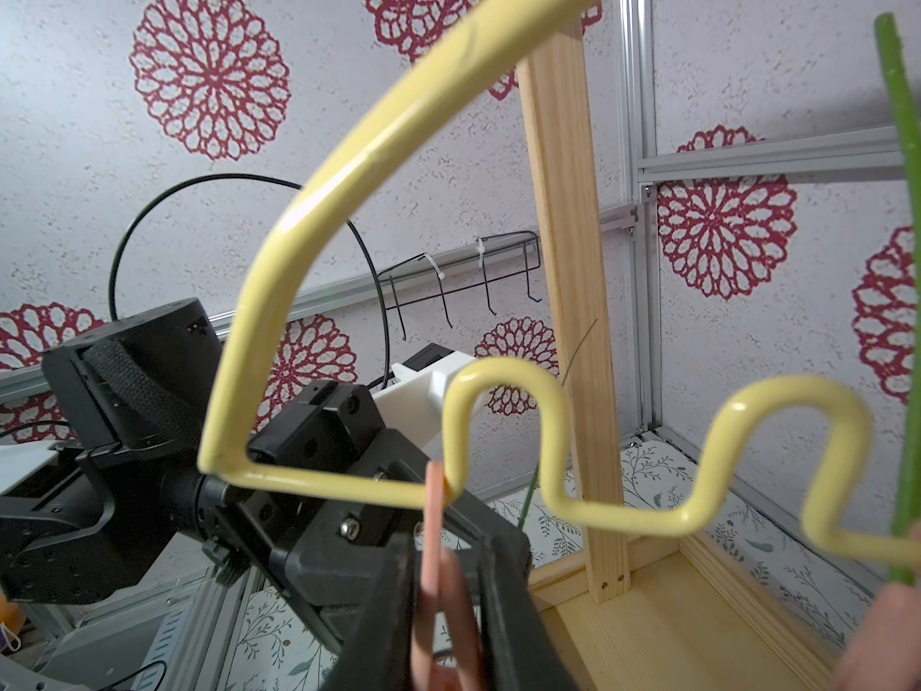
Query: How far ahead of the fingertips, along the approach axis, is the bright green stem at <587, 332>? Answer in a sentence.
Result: The approach-axis offset between the TCP and the bright green stem at <587, 332> is 25.0 cm.
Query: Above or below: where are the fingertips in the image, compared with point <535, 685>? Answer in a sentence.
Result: The fingertips appear above point <535, 685> in the image.
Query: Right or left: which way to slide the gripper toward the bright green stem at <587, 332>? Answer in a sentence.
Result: The bright green stem at <587, 332> is positioned to the gripper's right.
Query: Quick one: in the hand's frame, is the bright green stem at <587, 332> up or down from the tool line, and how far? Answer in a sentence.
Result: The gripper's vertical error to the bright green stem at <587, 332>, expressed in its own frame, is 6.2 cm down.
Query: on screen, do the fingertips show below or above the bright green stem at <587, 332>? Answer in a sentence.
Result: In the photo, the fingertips are below the bright green stem at <587, 332>.
